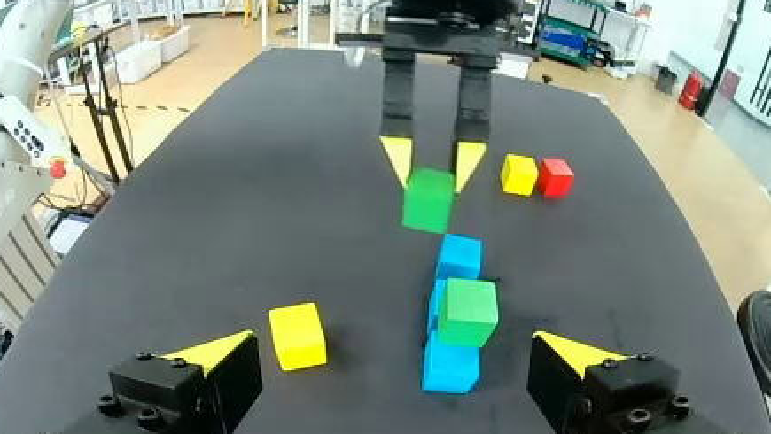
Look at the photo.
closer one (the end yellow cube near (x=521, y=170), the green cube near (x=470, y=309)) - The green cube
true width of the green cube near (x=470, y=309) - 3.3 centimeters
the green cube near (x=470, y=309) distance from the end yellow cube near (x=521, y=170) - 21.5 centimeters
